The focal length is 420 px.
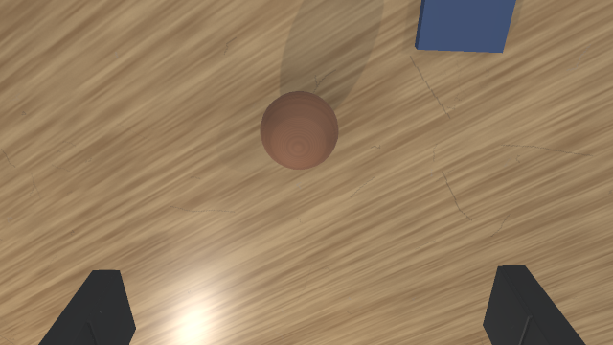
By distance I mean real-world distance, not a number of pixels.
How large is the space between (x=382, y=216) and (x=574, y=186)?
0.123 meters

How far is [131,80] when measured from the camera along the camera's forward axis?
0.241m

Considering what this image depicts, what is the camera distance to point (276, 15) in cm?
22.3

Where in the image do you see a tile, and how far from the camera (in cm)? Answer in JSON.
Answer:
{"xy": [464, 25], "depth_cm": 21.7}

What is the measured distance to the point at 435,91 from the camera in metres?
0.242

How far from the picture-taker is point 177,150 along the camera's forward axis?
262 millimetres

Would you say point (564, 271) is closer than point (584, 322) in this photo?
Yes

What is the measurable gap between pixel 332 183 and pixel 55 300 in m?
0.235

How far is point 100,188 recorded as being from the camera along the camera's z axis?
276mm

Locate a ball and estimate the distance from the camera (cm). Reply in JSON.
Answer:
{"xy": [299, 130], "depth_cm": 21.0}

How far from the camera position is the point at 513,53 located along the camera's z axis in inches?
9.10

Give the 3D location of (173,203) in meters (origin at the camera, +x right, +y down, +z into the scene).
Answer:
(-0.088, 0.021, 0.281)

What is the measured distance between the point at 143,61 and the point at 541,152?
242 mm

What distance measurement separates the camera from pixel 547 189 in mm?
272

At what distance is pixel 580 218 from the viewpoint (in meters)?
0.282

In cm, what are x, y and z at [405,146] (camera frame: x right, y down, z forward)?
(6.1, -1.6, 25.9)

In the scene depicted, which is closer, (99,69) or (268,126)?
(268,126)

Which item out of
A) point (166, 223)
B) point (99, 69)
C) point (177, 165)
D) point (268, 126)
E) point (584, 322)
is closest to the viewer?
point (268, 126)
